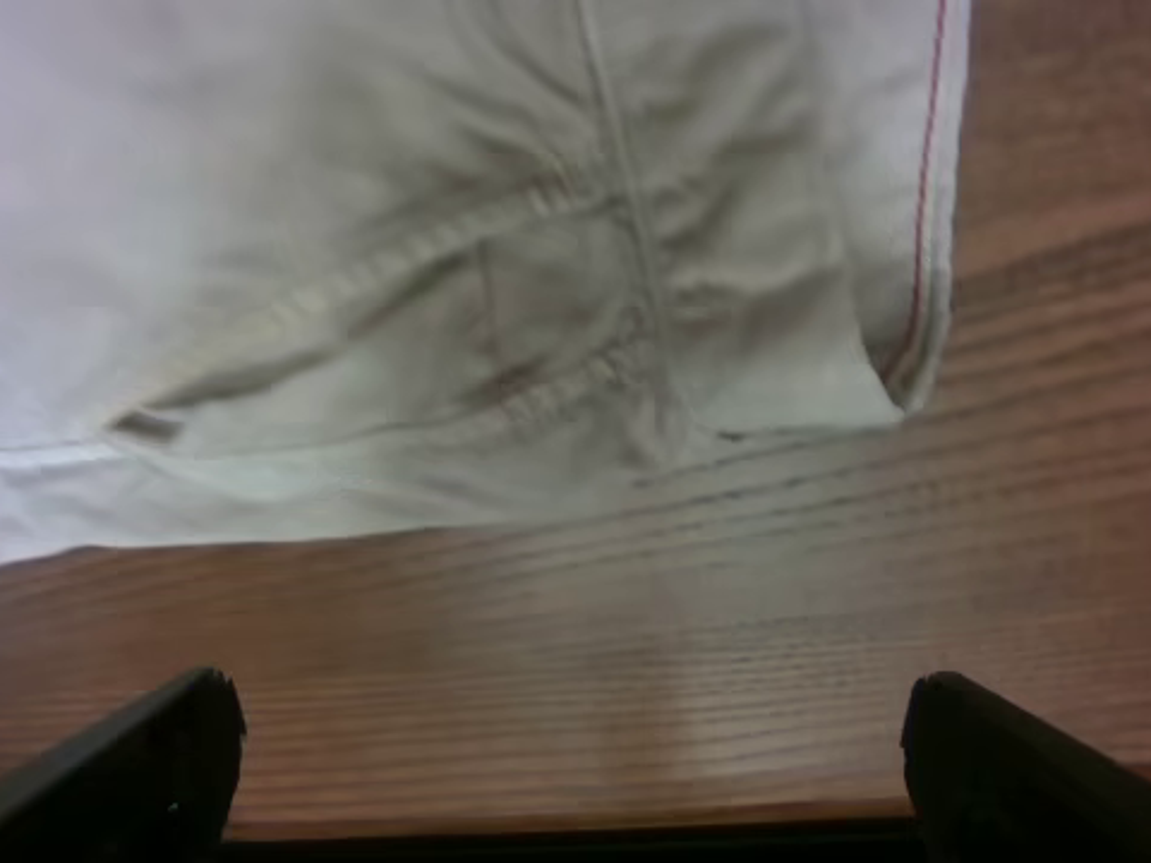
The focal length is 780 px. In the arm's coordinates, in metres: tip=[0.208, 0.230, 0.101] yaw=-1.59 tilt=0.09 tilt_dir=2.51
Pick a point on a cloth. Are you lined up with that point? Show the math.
Cloth: pixel (293, 267)
Going straight down, the gripper lands at: (594, 392)
Error right in the image ~ -0.066 m
Error up in the image ~ 0.025 m
Image right, in the arm's axes = (cos(yaw), sin(yaw)) = (cos(-1.59), sin(-1.59)) = (-0.019, -1.000)
Image up, in the arm's axes = (-sin(yaw), cos(yaw)) = (1.000, -0.019)
Move = error right * image right + error up * image up = -0.066 * (-0.019, -1.000) + 0.025 * (1.000, -0.019) = (0.026, 0.066) m
Goal = tip + move = (0.208, 0.230) + (0.026, 0.066) = (0.234, 0.296) m
Length of the move = sqrt(0.026**2 + 0.066**2) = 0.071 m
Lined up (within 0.02 m)? 0.071 >= 0.02, so no
